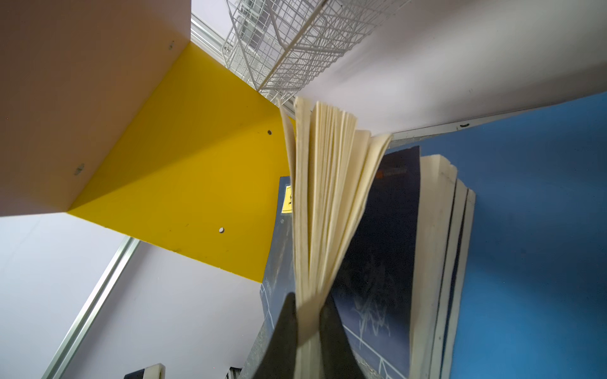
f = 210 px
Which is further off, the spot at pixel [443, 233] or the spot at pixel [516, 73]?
The spot at pixel [516, 73], it's more distant.

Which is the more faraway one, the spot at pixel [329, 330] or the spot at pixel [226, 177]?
the spot at pixel [226, 177]

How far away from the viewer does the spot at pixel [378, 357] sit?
Around 13.0 centimetres.

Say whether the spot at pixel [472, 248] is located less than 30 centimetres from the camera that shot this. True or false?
true

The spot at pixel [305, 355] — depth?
I'd estimate 6.1 centimetres.

